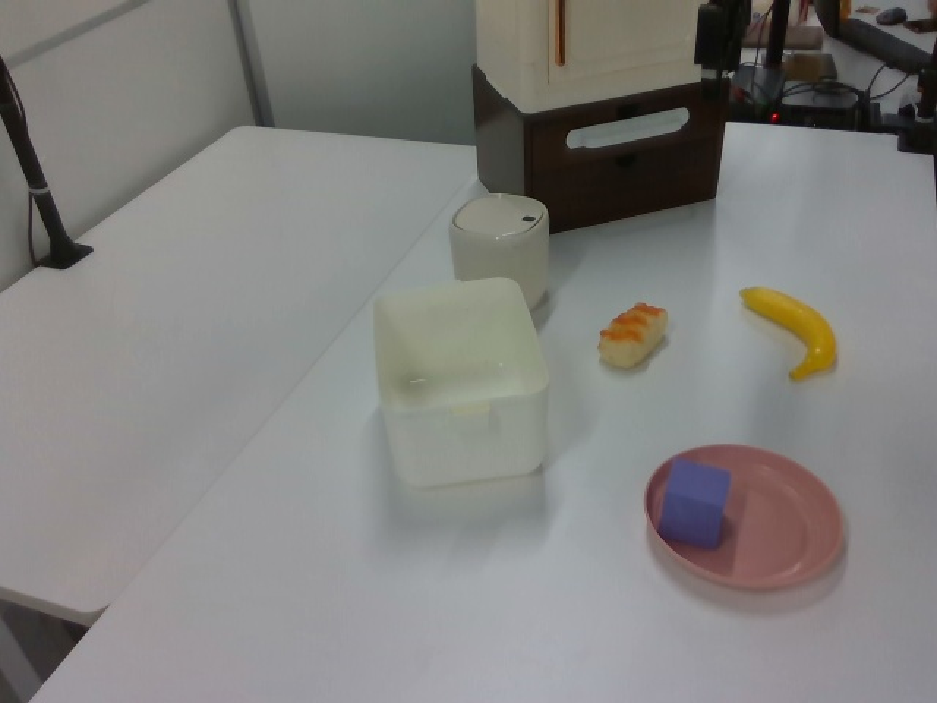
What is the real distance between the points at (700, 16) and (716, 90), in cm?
8.7
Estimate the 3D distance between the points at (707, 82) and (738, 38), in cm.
10.2
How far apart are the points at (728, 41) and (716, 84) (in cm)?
4.5
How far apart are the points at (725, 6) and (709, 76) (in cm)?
7.2
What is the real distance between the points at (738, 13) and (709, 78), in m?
0.070
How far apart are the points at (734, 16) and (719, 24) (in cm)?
4.6
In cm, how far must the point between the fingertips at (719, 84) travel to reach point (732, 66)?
4.5
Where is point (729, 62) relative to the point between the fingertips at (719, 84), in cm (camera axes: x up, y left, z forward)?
3.3, -1.9, 2.4
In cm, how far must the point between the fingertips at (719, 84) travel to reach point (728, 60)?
4.6
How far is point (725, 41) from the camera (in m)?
0.953
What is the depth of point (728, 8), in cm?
93.7
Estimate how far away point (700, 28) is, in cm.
92.9
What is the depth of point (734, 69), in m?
1.051
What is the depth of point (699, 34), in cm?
93.3
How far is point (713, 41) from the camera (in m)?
0.929
